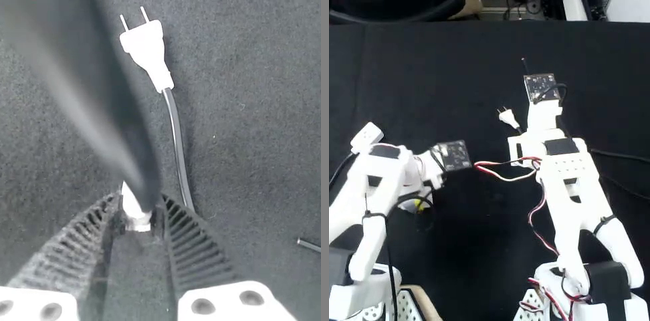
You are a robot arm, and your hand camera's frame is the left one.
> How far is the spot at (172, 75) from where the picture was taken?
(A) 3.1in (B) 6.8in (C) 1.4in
B
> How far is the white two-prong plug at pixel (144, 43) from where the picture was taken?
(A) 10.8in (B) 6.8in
B
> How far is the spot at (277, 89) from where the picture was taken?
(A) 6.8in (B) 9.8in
A
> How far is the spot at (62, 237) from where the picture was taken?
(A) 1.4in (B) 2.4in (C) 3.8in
C
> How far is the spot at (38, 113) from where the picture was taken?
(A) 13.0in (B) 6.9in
B
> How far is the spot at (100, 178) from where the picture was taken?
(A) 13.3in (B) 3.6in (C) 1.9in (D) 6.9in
D
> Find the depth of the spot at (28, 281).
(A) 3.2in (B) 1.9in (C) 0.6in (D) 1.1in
A
